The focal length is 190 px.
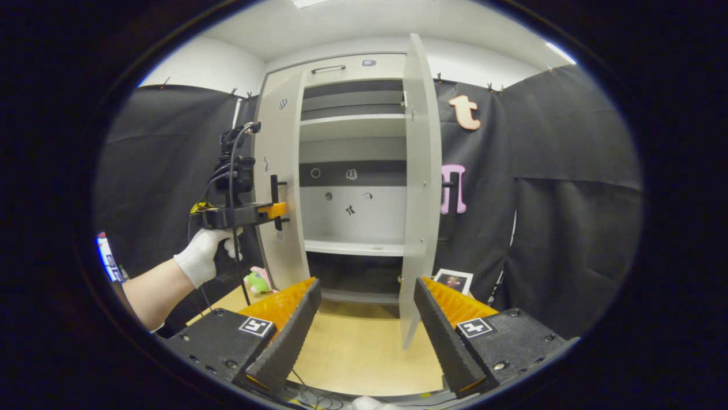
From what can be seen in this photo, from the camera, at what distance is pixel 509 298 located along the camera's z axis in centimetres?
86.0

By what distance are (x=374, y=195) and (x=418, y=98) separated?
1.857 ft

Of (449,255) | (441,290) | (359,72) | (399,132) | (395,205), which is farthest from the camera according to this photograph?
(449,255)

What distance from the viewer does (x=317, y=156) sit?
2.656ft

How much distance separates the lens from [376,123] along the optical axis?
522 millimetres

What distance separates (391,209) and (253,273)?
0.757m

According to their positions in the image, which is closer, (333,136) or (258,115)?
(258,115)

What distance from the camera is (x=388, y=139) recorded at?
734 millimetres

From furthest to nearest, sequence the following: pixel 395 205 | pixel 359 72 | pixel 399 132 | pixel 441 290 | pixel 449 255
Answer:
pixel 449 255, pixel 395 205, pixel 399 132, pixel 359 72, pixel 441 290

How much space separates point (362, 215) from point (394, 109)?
57.6 cm

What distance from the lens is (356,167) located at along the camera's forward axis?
0.794 meters

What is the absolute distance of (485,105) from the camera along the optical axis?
0.824 m

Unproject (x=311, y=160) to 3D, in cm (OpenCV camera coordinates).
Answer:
(-24.6, -23.5, 81.8)

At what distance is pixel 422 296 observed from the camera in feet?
0.387

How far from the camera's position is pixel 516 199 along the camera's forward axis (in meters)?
0.853

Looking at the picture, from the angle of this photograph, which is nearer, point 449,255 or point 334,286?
point 334,286

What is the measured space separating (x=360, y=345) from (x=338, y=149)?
36.48 inches

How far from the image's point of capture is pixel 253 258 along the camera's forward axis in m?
1.139

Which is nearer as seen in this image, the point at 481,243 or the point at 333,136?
the point at 333,136

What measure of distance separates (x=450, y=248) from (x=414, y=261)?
0.779 m

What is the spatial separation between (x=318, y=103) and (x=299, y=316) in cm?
81.5

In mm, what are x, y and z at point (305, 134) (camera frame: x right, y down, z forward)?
(-221, -302, 631)

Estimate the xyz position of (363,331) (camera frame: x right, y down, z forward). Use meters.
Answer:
(-0.004, 0.580, 0.585)
